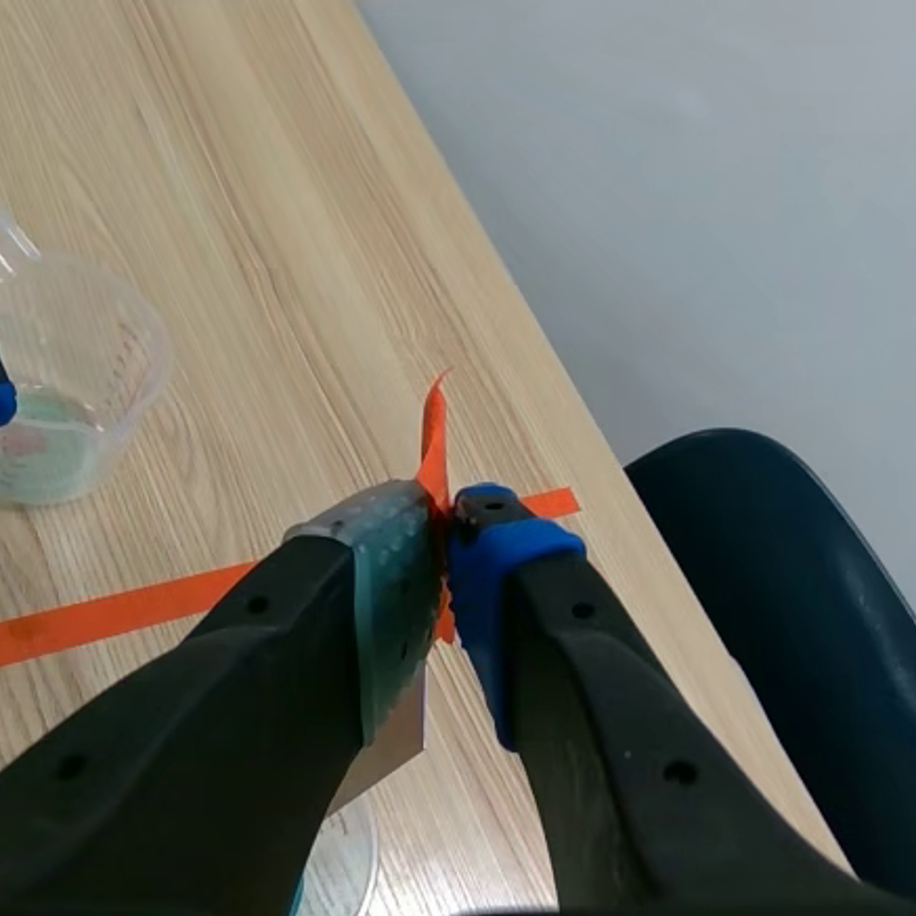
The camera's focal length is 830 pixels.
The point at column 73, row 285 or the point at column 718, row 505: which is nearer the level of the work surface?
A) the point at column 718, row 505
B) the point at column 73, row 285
A

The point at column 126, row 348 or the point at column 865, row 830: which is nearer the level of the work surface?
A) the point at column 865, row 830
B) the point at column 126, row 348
A

